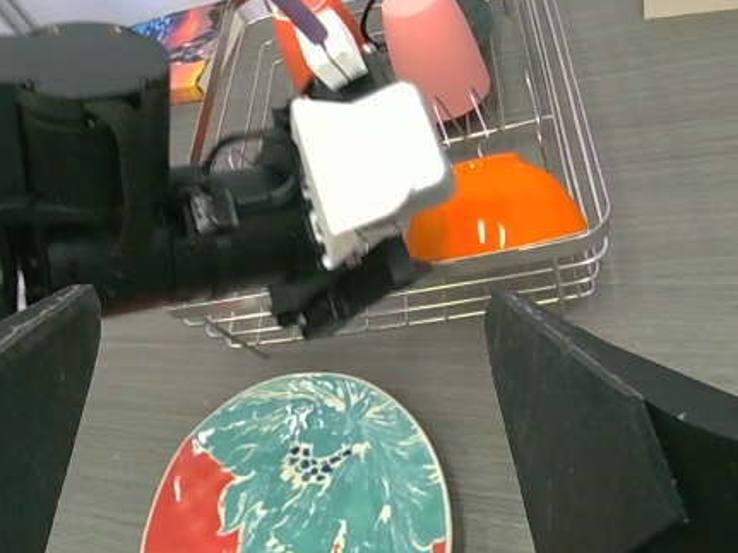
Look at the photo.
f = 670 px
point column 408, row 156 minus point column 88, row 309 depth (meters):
0.090
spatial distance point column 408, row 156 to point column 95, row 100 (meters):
0.106
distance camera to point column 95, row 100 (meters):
0.206
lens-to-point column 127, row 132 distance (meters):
0.218
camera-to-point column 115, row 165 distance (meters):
0.229
